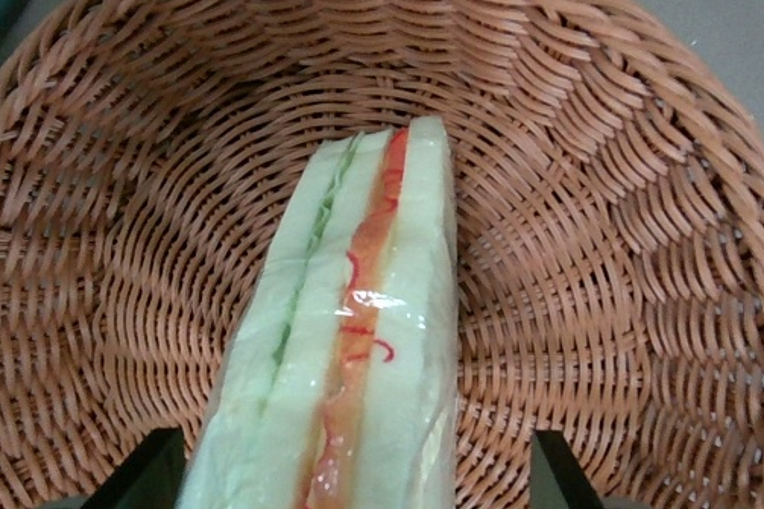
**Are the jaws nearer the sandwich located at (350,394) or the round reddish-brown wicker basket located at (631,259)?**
the sandwich

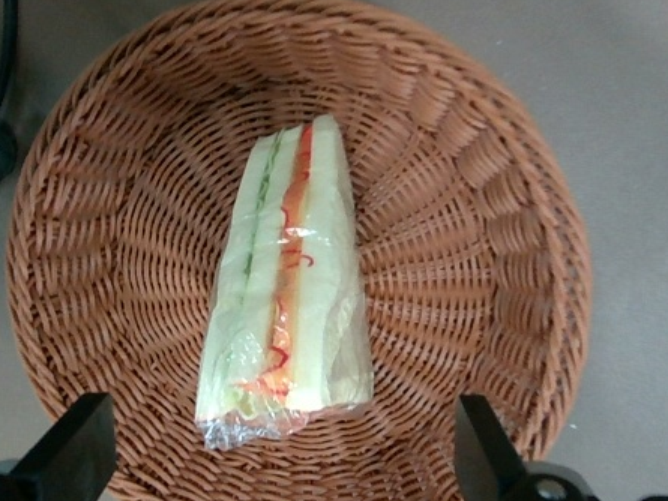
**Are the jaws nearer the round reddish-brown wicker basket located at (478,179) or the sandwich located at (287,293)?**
the sandwich

